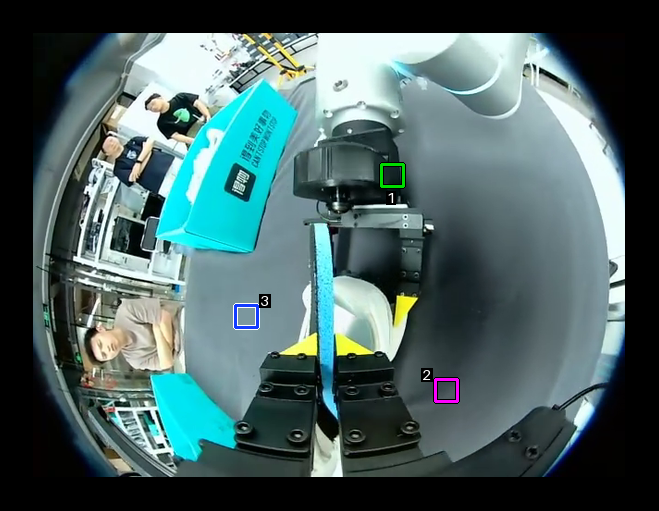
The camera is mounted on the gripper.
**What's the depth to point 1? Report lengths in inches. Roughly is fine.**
Close to 5 inches.

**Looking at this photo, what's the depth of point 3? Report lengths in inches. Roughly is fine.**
Point 3 sits about 13 inches away.

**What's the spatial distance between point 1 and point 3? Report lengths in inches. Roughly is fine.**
It's about 13 inches.

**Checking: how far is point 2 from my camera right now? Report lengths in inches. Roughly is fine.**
Depth: 6 inches.

